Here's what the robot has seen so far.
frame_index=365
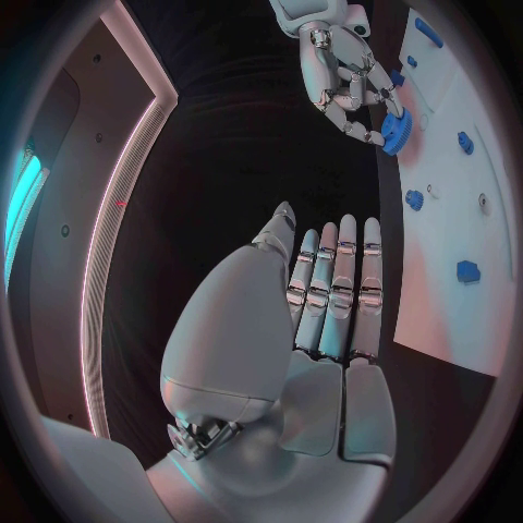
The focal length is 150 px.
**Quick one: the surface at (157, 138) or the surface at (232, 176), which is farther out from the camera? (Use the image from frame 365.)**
surface at (157, 138)

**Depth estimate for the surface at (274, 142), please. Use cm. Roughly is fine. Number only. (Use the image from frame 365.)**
64

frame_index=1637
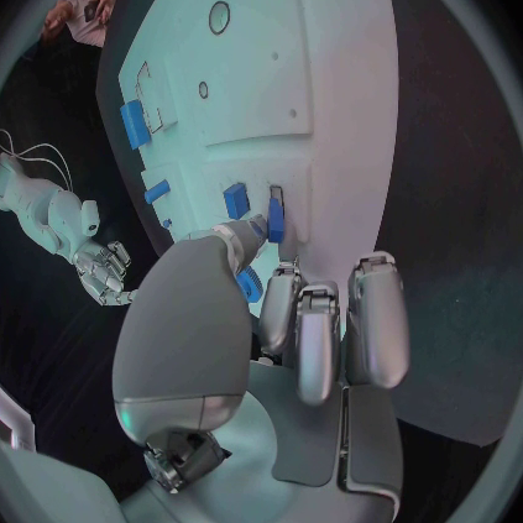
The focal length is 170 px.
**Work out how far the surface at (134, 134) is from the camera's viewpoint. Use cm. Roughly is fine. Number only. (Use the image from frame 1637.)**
17

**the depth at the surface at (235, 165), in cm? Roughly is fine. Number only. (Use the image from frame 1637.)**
13

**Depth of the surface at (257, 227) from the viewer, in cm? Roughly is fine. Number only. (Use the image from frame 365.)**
61

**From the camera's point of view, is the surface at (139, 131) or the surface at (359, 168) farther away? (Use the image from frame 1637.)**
surface at (139, 131)

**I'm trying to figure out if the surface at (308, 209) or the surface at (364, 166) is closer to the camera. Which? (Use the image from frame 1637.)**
surface at (364, 166)

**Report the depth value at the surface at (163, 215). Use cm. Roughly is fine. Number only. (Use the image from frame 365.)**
75

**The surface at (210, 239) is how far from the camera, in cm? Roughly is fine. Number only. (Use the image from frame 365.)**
65

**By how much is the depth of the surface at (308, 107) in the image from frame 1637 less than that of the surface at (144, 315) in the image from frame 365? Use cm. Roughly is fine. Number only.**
63

